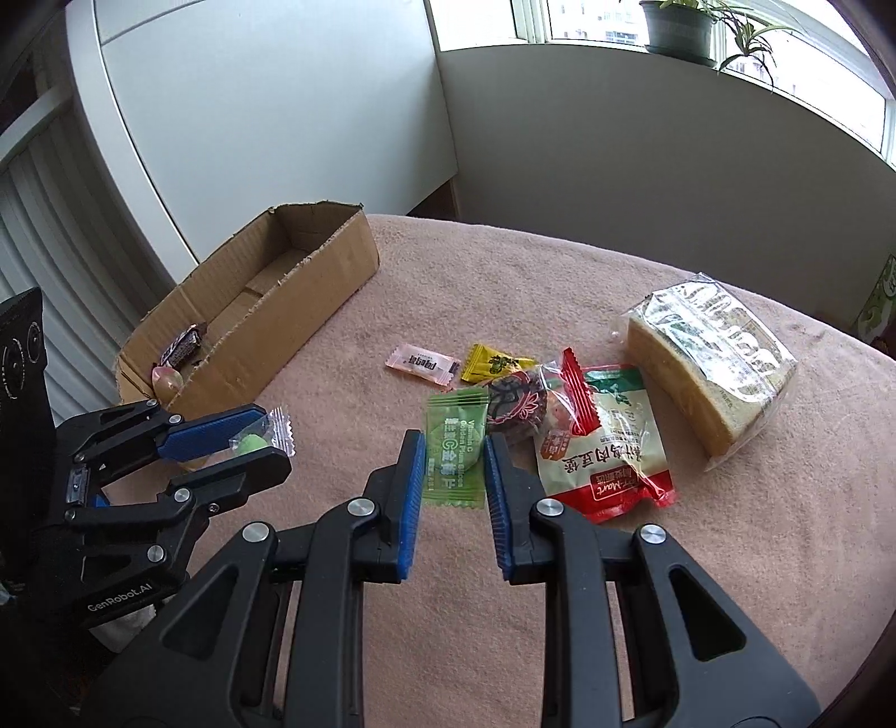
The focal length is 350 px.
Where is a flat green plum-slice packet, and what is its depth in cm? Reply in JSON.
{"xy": [455, 475], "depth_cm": 12.1}
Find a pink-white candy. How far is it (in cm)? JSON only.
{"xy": [423, 362], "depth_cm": 23.0}
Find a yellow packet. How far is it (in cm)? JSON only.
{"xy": [495, 364], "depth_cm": 21.4}
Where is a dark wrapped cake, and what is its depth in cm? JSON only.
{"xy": [513, 405], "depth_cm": 16.9}
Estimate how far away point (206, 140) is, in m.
0.276
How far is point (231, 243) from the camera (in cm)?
31.4
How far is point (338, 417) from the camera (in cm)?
21.6
